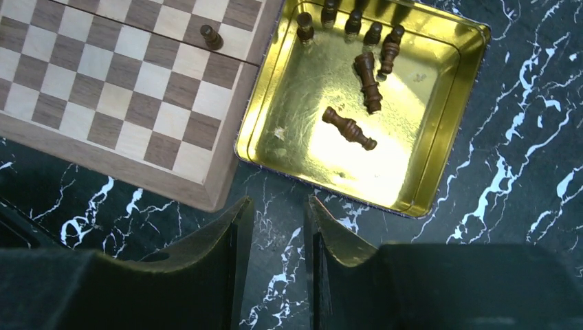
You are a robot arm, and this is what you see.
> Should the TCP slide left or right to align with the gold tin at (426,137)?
I'm going with right.
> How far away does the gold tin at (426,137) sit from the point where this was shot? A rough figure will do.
11 inches.
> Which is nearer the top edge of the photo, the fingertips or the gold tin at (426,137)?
The gold tin at (426,137) is closer to the top edge than the fingertips.
